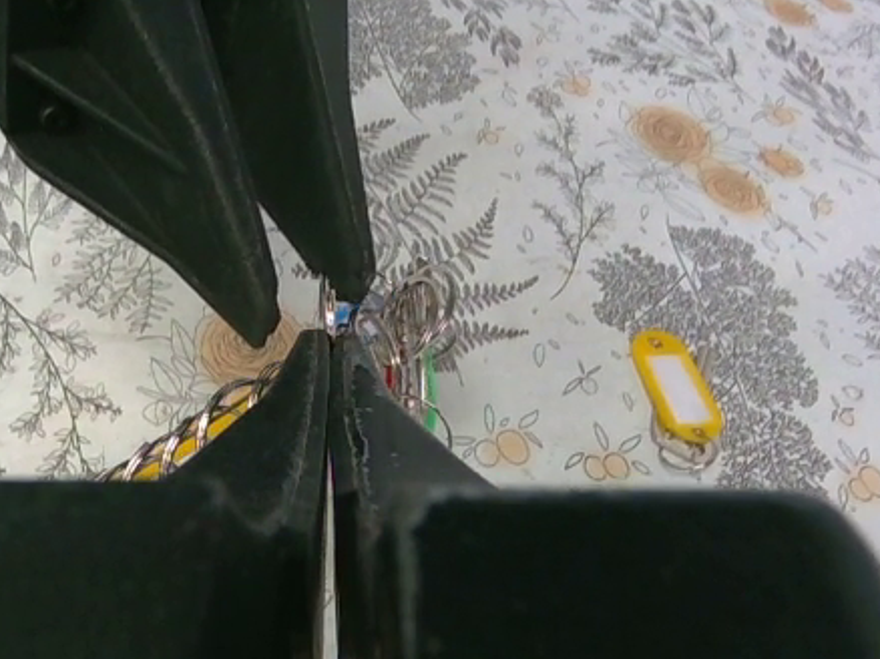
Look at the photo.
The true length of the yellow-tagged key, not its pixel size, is 0.05 m.
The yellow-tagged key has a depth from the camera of 0.28 m.
